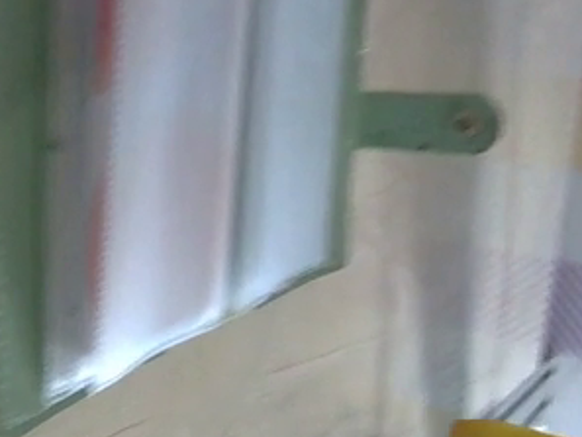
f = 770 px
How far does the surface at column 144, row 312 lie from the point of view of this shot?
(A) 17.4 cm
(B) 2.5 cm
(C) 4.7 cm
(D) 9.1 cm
(A) 17.4 cm
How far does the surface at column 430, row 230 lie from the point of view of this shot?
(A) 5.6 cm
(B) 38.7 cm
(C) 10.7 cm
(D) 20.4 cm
(B) 38.7 cm
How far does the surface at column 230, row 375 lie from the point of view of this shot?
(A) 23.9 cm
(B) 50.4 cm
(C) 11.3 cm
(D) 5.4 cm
(A) 23.9 cm
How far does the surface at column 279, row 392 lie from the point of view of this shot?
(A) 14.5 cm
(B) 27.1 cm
(B) 27.1 cm
